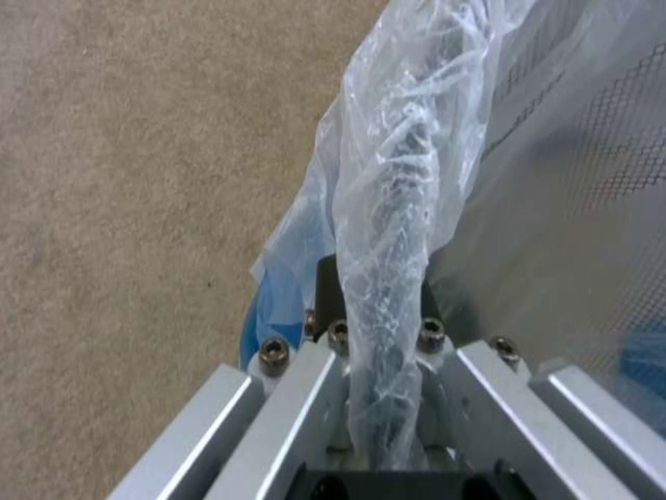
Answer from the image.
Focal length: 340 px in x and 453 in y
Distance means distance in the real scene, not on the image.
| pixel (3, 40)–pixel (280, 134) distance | 0.362m. |
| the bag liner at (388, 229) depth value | 0.099m. |
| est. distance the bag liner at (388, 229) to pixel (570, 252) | 0.170m. |
